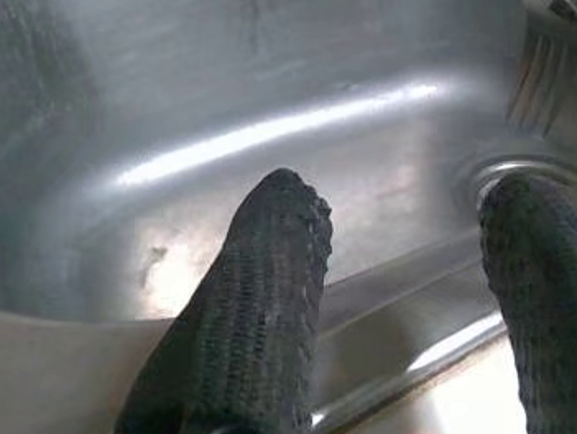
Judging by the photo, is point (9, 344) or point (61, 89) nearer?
point (9, 344)

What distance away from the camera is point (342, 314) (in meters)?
0.14

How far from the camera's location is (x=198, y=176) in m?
0.50

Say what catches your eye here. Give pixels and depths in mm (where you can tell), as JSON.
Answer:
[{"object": "metal fork", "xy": [543, 43]}, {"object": "drain", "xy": [474, 178], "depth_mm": 492}]

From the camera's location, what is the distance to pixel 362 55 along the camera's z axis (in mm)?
540

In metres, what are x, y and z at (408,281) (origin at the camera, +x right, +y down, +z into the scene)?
(0.027, 0.015, 0.147)

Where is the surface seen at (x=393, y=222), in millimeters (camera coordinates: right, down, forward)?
(76, 4, 469)

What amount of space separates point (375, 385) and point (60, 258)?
348 millimetres

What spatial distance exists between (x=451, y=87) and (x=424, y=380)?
47.0 centimetres

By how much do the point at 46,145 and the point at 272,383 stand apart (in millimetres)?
411

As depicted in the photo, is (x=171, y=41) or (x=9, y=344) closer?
(x=9, y=344)

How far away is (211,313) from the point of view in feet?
0.23

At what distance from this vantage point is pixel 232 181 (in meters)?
0.50

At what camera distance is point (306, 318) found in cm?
7.7

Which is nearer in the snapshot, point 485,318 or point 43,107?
point 485,318

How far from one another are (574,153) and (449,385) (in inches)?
16.46

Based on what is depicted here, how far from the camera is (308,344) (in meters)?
0.08

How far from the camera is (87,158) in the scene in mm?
468
